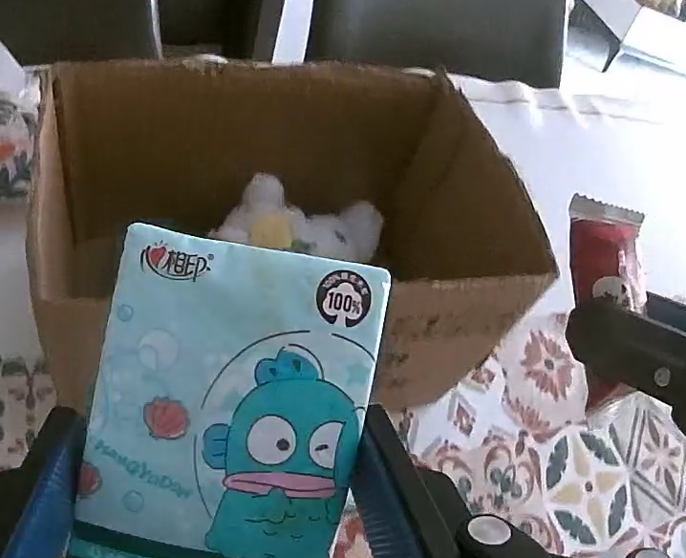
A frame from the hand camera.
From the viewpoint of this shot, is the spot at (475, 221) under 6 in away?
No
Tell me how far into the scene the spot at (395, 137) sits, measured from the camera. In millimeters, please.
366 mm
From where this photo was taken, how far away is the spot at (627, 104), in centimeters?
73.1 cm
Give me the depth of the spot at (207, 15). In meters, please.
1.608 m
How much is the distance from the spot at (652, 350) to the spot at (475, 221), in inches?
8.1 in
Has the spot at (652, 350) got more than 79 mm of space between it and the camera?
Yes
